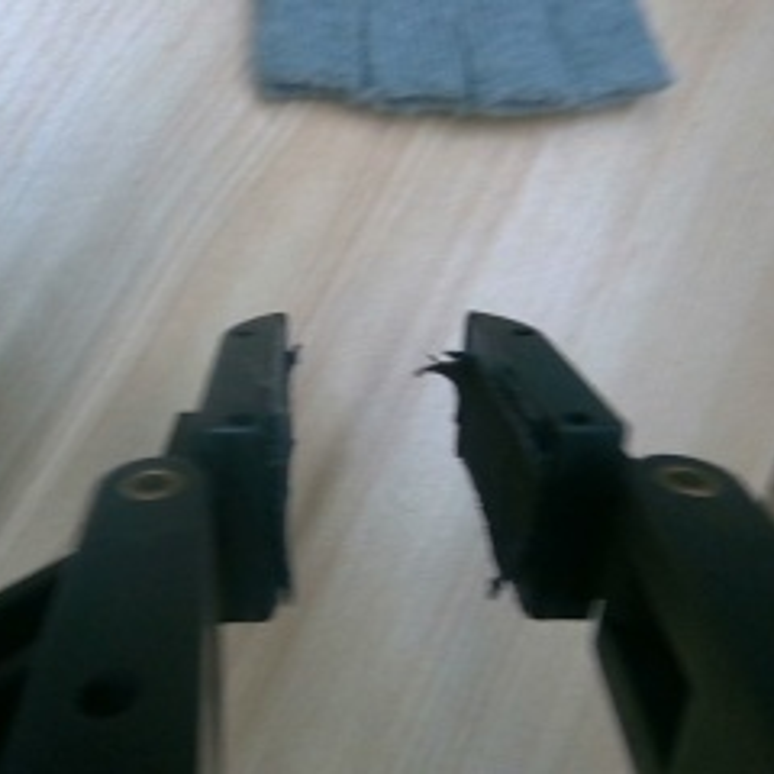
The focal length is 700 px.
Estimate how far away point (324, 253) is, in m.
0.147
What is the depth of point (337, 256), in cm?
14.7
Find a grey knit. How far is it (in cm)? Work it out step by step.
Location: (491, 56)
Edges: (256, 58), (659, 58)
Size in pixels = 659 - 256 = 403 px
Physical size ≈ 9.0 cm
Depth = focal length * physical size / size in pixels = 700 * 9.0 / 403 = 15.6 cm
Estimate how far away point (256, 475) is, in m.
0.079
